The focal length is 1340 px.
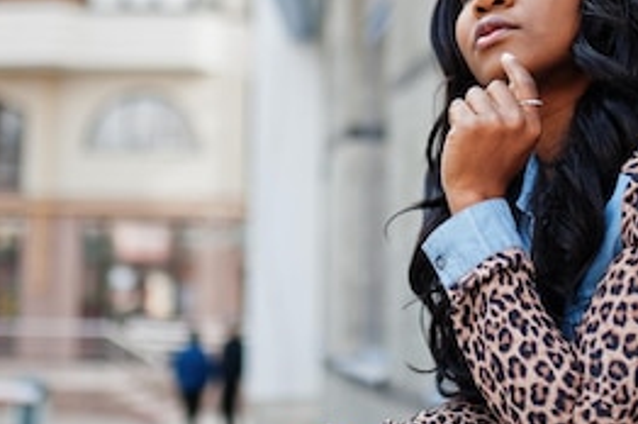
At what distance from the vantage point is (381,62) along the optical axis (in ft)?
31.2

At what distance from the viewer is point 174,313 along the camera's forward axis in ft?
107

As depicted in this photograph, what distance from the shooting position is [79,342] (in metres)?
31.2

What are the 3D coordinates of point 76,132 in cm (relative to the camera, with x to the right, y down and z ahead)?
(-589, -193, 3268)

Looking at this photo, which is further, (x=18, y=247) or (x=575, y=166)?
(x=18, y=247)

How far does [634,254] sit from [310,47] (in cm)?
1433

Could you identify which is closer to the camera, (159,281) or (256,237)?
(256,237)

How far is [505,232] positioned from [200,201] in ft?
101

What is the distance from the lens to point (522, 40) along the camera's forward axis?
1760 millimetres

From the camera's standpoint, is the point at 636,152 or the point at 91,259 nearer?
the point at 636,152

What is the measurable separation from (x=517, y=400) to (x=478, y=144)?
0.32 metres

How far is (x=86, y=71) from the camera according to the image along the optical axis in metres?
32.7

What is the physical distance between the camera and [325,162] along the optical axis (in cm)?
1355

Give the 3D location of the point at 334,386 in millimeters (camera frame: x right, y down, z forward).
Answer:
(112, 1217, 9570)

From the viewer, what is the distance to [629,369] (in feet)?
4.87

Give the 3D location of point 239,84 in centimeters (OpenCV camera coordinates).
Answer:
(-194, -313, 3270)

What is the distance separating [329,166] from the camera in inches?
465

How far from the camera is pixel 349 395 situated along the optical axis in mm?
8622

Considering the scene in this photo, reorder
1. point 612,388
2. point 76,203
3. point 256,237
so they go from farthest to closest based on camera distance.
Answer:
point 76,203
point 256,237
point 612,388

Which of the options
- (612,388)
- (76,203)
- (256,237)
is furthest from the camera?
(76,203)

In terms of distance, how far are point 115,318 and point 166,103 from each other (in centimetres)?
528

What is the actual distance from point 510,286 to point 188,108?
31.3m

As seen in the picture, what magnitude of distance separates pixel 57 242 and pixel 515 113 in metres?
31.6
